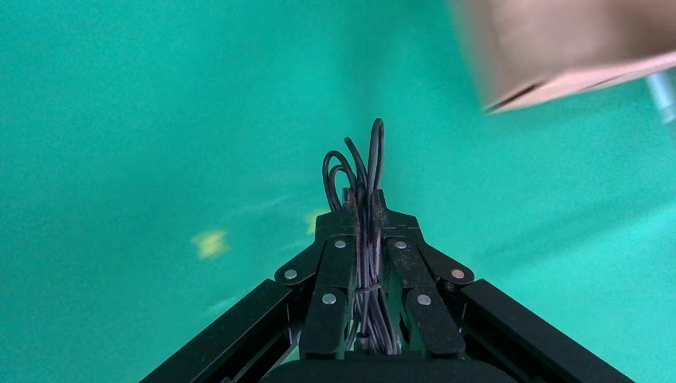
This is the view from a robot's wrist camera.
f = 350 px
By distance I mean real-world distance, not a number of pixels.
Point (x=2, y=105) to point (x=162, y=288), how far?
12.9 centimeters

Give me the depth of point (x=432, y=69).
25.7 centimeters

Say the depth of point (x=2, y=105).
18.4 centimeters

